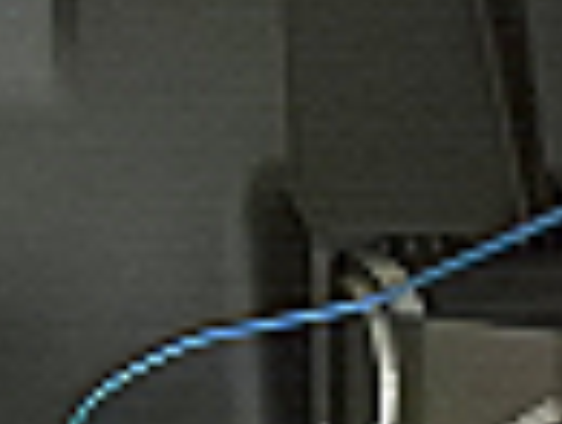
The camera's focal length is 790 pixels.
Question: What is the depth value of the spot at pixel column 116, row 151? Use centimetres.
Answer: Approx. 44 centimeters

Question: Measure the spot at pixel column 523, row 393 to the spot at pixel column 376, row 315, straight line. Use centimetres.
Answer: Approx. 8 centimeters

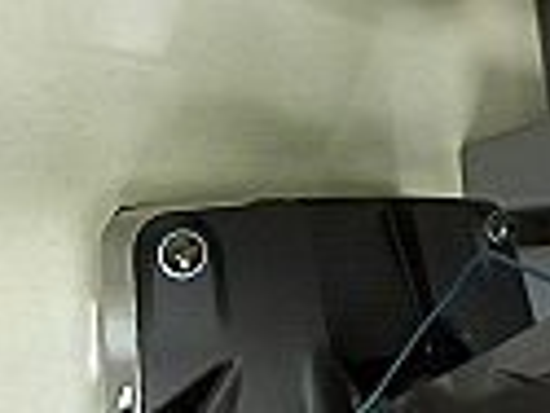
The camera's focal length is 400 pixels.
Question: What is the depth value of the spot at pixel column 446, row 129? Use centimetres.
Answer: Approx. 108 centimeters

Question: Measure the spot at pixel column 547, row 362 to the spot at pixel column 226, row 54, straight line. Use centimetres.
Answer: Approx. 77 centimeters

